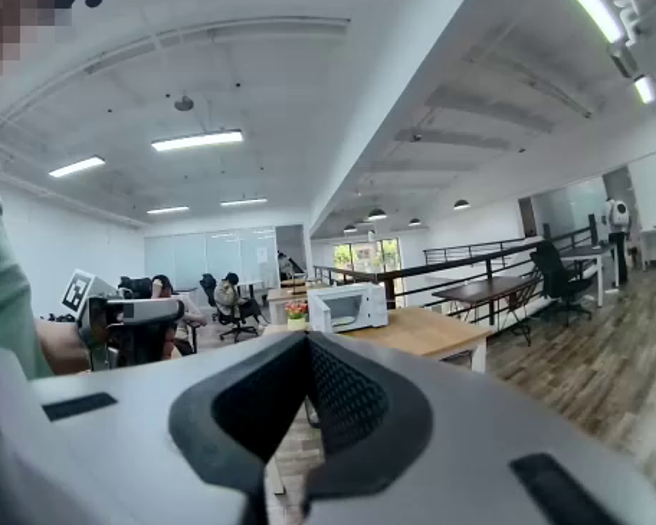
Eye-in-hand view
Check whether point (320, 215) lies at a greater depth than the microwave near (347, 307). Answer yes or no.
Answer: yes
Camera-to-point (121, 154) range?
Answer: 2.90 metres
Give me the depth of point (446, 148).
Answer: 4.87 metres
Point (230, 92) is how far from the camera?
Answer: 2.29 metres
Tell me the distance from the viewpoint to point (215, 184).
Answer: 5.54 metres
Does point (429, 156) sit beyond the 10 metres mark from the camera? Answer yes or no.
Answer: no
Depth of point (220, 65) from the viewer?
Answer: 1.77 metres
